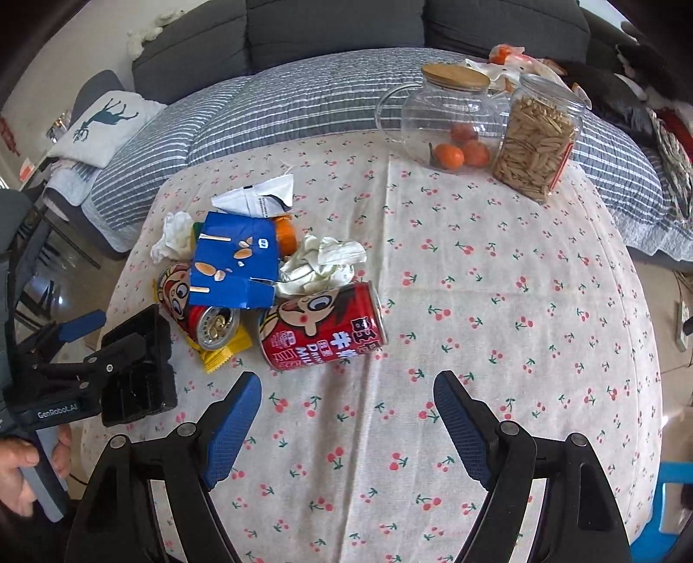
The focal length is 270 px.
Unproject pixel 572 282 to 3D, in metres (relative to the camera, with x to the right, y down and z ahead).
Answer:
(0.232, -0.023, 0.205)

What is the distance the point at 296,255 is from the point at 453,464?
0.679 feet

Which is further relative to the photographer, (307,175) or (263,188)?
(307,175)

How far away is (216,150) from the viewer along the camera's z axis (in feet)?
1.34

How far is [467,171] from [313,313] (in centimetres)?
26.8

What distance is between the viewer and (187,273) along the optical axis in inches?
7.73

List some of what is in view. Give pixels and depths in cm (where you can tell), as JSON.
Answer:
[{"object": "blue carton", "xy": [238, 264], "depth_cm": 19.4}, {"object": "plastic jar", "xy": [537, 147], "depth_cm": 20.5}, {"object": "glass jar", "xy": [446, 126]}]

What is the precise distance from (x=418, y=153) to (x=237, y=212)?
0.749ft

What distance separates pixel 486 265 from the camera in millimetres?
227

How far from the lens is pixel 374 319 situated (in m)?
0.17

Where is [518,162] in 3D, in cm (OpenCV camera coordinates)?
(20.7, -17.3, 24.2)

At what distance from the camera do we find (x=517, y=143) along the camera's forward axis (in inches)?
8.89

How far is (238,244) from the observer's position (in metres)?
0.21

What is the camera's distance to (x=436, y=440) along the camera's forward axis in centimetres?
16.9

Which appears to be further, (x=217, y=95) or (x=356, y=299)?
(x=217, y=95)

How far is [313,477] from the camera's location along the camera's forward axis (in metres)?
0.17

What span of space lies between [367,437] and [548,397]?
6.03 inches

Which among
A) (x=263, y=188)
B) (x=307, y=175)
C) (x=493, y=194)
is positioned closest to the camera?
(x=263, y=188)
